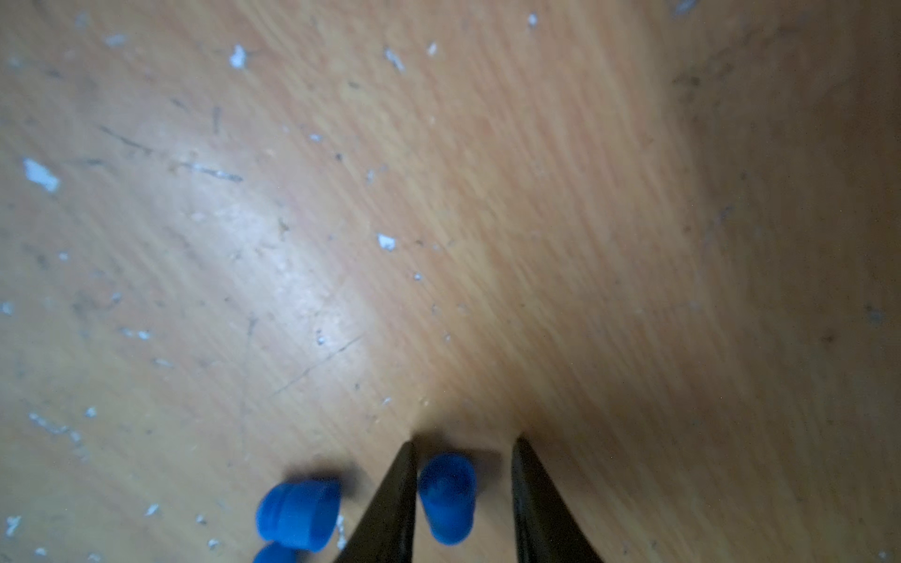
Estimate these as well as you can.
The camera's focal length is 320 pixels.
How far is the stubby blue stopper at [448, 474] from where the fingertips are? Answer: 0.8 cm.
